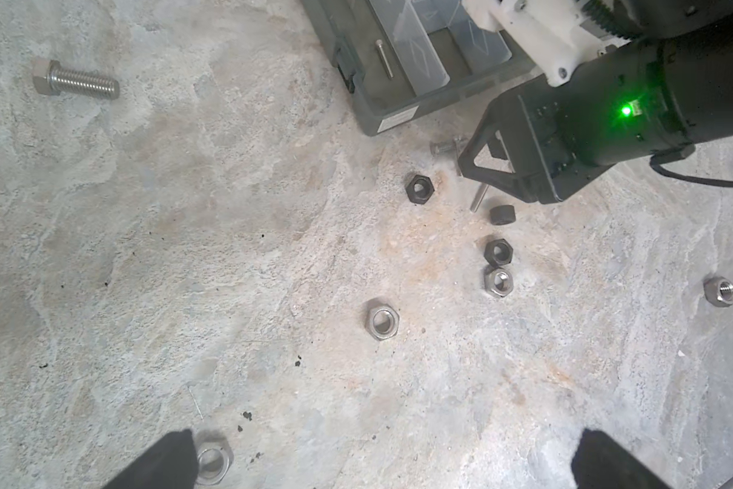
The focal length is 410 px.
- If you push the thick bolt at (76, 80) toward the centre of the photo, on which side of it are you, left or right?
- Left.
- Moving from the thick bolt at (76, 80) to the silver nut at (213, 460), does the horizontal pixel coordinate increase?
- Yes.
